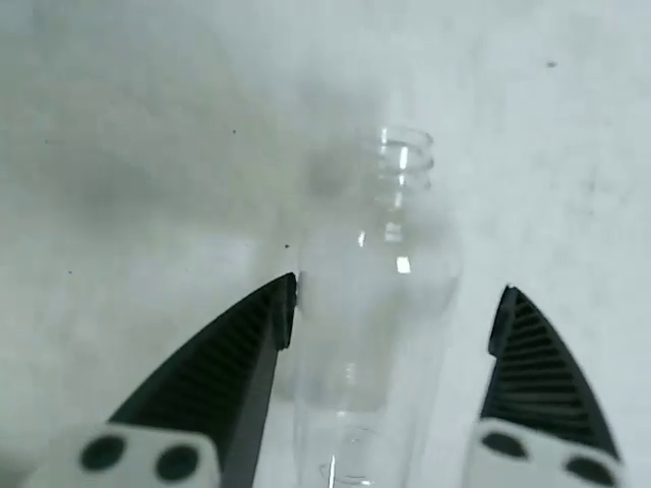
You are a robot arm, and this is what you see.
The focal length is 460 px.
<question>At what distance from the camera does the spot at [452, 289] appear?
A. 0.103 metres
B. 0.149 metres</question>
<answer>B</answer>
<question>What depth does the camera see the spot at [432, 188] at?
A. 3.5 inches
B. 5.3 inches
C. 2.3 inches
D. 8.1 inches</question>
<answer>B</answer>
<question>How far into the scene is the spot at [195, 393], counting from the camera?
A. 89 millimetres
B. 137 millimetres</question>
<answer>A</answer>
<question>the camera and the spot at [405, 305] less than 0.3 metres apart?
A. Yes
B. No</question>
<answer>A</answer>
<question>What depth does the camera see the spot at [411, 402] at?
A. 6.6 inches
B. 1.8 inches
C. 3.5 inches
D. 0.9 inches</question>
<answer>A</answer>
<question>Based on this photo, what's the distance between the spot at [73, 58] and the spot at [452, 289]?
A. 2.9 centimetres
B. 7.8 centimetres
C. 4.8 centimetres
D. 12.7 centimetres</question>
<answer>D</answer>
